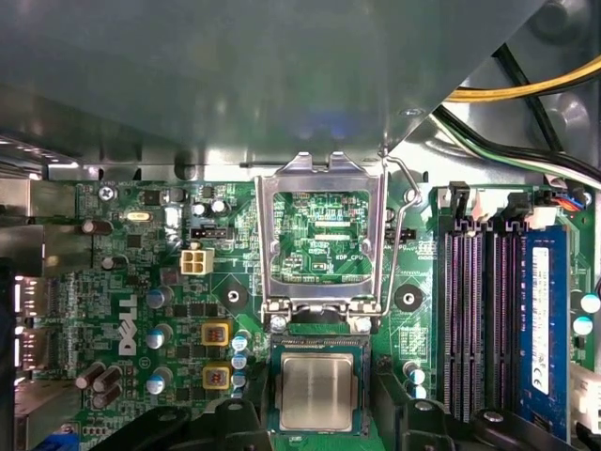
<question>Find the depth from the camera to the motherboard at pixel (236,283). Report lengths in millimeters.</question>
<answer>Somewhere near 160 mm.</answer>
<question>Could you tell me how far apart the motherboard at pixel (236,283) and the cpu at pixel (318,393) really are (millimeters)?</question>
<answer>~57 mm</answer>
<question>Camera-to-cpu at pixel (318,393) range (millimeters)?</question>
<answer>Somewhere near 152 mm.</answer>
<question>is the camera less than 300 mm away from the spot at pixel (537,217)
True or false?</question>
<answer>true</answer>
